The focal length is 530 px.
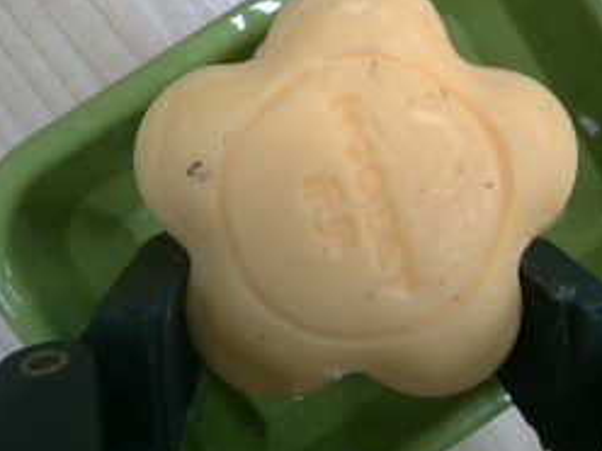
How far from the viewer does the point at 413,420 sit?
3.79 inches

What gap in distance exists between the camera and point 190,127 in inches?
2.71

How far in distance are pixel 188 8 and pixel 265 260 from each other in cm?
8.4

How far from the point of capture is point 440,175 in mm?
67

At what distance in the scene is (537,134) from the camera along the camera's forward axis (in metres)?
0.072

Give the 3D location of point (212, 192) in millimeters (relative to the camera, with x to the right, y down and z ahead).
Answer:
(-11, -4, 69)

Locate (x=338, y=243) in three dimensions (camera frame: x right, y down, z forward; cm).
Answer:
(0.5, 0.2, 6.7)

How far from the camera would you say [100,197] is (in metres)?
0.112

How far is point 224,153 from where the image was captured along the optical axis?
0.222 feet

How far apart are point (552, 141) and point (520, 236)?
14mm

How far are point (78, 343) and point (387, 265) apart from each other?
1.63 inches

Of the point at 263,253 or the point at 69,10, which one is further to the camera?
the point at 69,10

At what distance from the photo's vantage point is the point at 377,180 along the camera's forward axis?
6.6cm

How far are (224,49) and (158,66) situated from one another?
0.012 meters

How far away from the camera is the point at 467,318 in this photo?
71mm

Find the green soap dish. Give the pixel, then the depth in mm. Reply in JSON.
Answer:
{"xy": [27, 233], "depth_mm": 95}

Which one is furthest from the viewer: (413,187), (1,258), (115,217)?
(115,217)

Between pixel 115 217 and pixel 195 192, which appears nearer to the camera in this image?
pixel 195 192

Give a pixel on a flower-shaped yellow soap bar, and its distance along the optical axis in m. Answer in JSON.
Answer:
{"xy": [358, 180], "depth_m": 0.066}
